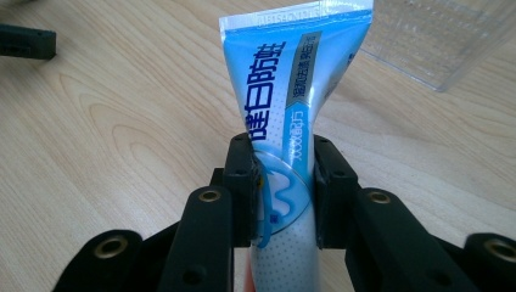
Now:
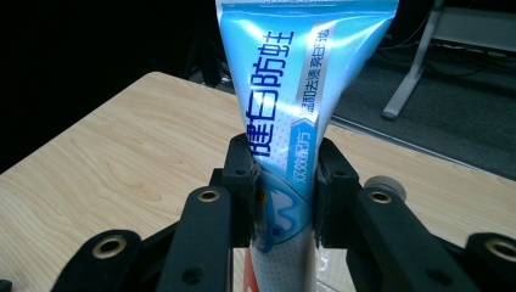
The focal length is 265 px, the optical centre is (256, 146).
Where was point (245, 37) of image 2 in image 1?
moved
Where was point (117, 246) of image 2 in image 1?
on the gripper
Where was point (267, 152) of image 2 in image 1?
moved
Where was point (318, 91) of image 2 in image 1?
moved
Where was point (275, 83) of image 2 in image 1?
moved
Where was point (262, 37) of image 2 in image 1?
moved
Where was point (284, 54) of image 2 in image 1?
moved
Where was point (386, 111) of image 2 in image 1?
out of view
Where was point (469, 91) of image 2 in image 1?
out of view
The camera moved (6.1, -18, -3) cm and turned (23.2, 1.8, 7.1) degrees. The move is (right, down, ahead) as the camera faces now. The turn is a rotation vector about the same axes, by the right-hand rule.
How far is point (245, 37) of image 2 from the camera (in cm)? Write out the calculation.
In image 1: it moved, so can't triangulate
Depth ≈ 8.8 cm
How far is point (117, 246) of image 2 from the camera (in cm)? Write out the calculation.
In image 1: it moves with the camera, so can't triangulate
Depth ≈ 6.2 cm
